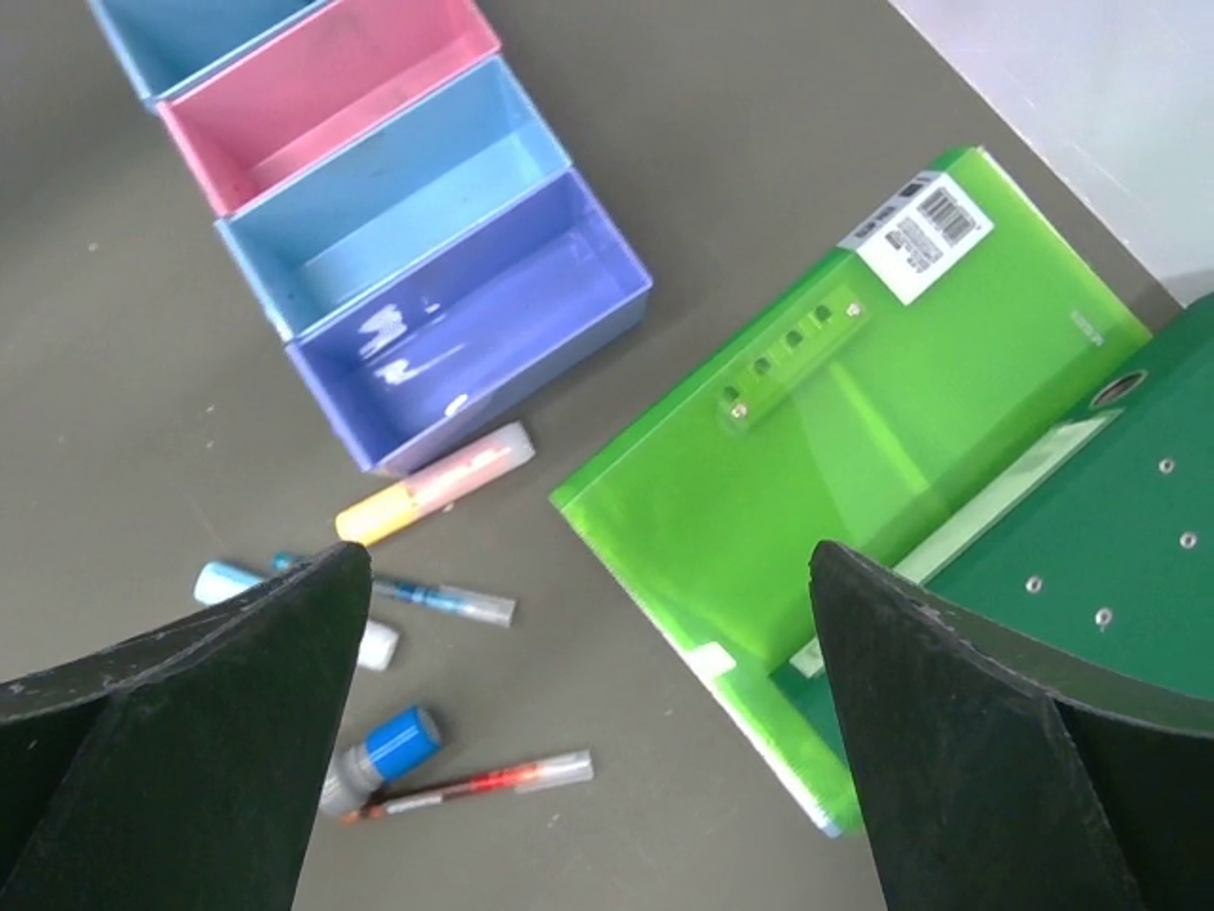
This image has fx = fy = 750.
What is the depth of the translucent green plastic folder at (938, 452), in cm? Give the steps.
Actual size: about 31.7 cm
Edges: (693, 667), (1114, 298)
Size in pixels = sqrt((1114 - 693)^2 + (667 - 298)^2) = 560 px
Distance = focal length * actual size / size in pixels = 750 * 31.7 / 560 = 42.5 cm
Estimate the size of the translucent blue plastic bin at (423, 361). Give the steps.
Actual size: about 16.9 cm
Edges: (330, 421), (623, 238)
Size in pixels = sqrt((623 - 330)^2 + (421 - 238)^2) = 345 px
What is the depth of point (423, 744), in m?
0.391
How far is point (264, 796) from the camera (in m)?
0.102
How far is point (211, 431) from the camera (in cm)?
43.7
